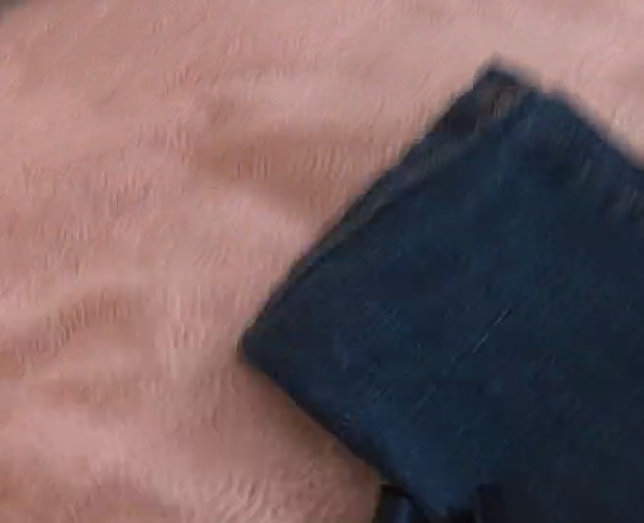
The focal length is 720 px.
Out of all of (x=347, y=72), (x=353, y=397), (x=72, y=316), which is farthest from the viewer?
(x=347, y=72)

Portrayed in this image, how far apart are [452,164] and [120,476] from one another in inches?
5.50

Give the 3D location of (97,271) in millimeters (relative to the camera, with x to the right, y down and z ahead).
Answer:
(-79, 2, 247)

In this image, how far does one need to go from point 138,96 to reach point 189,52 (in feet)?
0.104

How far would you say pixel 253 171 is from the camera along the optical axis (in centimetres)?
26.3

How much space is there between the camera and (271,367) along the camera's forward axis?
0.201 meters

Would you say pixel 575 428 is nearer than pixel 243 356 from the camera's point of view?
Yes

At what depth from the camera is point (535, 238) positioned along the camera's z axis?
0.690 ft

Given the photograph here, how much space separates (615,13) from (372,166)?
13.7cm

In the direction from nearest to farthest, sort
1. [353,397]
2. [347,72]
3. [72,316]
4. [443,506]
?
[443,506] → [353,397] → [72,316] → [347,72]

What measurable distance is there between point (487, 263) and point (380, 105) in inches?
3.53

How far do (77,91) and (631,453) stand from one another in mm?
271

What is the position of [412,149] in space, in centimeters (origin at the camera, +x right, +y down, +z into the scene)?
(3.0, -3.8, 24.5)

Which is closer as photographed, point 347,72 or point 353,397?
point 353,397

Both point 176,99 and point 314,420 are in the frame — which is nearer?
point 314,420

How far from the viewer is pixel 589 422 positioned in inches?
6.77

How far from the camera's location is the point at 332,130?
0.267 m

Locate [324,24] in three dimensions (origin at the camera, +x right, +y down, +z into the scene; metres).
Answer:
(-0.001, -0.104, 0.309)

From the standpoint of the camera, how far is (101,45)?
33.1 cm

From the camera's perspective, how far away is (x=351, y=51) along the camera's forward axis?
0.966 ft

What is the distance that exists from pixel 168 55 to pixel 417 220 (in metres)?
0.158

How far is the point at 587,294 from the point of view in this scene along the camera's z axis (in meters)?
0.197

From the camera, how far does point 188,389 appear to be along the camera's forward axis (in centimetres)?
21.3
